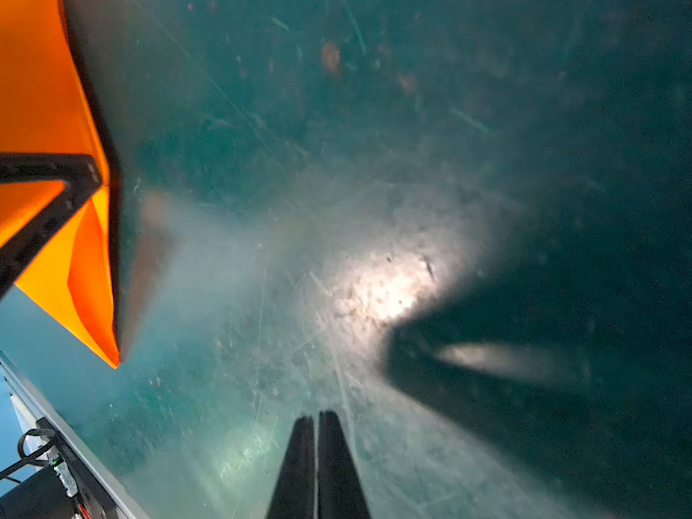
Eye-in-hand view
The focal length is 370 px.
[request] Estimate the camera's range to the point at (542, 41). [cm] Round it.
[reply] Approx. 6 centimetres.
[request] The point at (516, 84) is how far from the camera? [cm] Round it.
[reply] Approx. 7 centimetres.
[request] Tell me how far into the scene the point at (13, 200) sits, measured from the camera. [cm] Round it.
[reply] Approx. 13 centimetres.
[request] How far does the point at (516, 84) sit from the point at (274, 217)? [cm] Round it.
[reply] Approx. 7 centimetres.
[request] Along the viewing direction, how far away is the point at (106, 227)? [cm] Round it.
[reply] Approx. 17 centimetres.
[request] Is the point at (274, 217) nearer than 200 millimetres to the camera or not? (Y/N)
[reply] Y.
